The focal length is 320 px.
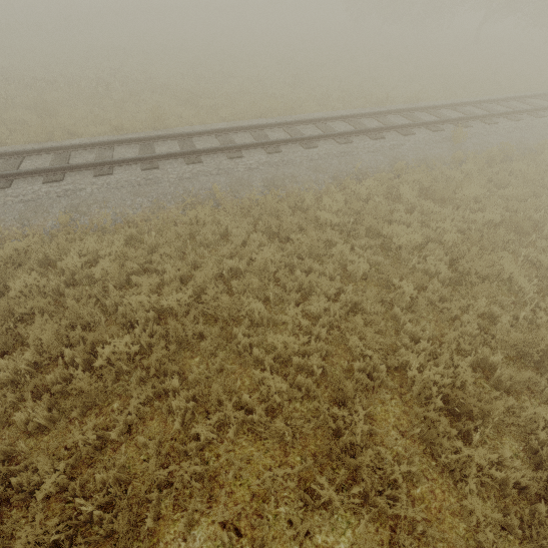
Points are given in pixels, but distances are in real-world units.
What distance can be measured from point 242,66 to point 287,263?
19.3 metres

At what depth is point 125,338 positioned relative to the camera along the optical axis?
16.0ft

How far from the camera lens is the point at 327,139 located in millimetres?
10668

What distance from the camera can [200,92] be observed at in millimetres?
15964

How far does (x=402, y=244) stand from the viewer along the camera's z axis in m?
6.94

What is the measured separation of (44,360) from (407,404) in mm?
5872

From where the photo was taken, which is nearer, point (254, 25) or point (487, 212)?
point (487, 212)

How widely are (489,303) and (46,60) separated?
2861 cm

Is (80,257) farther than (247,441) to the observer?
Yes

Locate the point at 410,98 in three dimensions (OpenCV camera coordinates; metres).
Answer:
(6.09, -7.81, 14.63)

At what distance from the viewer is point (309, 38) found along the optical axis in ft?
102

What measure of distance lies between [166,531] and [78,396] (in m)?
2.30

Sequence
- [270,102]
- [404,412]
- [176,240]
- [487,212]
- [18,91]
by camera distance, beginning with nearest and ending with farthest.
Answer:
[404,412] → [176,240] → [487,212] → [270,102] → [18,91]

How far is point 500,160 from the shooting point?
10.8 metres

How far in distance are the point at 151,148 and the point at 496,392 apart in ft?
34.3

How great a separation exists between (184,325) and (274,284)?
178 cm

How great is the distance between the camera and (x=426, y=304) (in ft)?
19.5

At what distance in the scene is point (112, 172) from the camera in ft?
29.0

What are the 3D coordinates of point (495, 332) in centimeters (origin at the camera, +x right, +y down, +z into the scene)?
(379, 100, 546)

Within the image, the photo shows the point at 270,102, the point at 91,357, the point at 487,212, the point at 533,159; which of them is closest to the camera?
the point at 91,357

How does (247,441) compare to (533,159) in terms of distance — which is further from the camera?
(533,159)

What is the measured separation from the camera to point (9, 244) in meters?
6.54
